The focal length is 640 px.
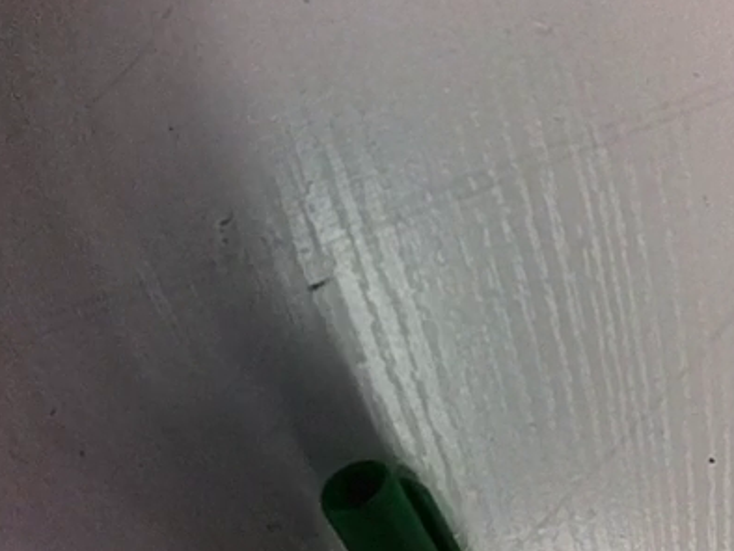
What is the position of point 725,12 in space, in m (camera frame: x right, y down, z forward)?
(0.054, -0.042, 0.081)

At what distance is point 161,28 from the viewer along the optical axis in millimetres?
65

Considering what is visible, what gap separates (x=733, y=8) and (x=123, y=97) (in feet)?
0.286

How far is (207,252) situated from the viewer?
0.240ft

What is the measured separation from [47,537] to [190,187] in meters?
0.053

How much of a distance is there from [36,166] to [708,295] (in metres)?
0.099

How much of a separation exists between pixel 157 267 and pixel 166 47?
2.5 centimetres

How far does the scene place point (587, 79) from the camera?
0.079 meters

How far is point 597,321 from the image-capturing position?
0.293 feet

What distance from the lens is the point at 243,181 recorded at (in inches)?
2.83

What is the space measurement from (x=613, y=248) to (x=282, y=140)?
4.9 cm

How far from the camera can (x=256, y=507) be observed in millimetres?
83

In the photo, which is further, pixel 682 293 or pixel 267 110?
pixel 682 293

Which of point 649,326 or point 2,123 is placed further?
point 649,326

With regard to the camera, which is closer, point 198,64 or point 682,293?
point 198,64

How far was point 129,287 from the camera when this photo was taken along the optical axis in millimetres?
72

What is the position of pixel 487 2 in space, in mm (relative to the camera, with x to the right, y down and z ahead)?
(14, -34, 73)

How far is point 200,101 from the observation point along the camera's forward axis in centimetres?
6.8

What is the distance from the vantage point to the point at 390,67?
0.072m

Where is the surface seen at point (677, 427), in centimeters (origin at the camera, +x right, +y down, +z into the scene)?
(5.4, 2.7, 10.0)

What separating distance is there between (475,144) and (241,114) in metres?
0.029
